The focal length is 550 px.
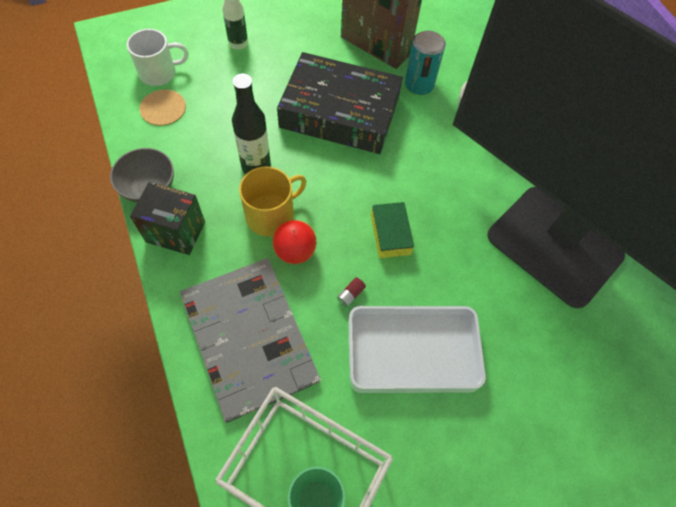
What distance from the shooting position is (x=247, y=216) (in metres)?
0.990

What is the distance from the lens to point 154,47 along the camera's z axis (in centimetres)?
117.6

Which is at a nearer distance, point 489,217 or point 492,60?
point 492,60

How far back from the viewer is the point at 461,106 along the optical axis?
96.7cm

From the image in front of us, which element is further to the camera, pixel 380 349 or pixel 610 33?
pixel 380 349

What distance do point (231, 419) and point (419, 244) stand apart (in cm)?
45.4

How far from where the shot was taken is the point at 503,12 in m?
0.778

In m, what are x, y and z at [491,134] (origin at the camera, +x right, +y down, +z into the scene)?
(0.268, -0.208, 0.957)

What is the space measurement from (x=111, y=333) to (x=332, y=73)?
3.945 feet

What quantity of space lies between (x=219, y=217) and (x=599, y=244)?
0.718 metres

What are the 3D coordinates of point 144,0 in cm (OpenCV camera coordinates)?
(-89.3, -117.1, 253.0)

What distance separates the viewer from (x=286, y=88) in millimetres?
1101

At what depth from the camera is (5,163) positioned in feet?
6.907

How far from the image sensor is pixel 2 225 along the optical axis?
1987mm

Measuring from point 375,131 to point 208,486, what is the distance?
689 millimetres

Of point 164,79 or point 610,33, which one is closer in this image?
point 610,33

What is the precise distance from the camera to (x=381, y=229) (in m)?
0.996

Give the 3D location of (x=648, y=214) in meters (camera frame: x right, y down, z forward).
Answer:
(0.467, -0.059, 0.823)

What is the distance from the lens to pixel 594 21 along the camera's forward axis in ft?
2.261

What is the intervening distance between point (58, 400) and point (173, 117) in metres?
1.091

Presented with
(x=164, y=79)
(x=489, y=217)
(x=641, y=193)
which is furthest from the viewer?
(x=164, y=79)

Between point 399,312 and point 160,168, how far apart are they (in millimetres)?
538

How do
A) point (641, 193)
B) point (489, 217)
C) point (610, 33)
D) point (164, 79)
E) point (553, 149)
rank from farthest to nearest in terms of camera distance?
point (164, 79), point (489, 217), point (553, 149), point (641, 193), point (610, 33)
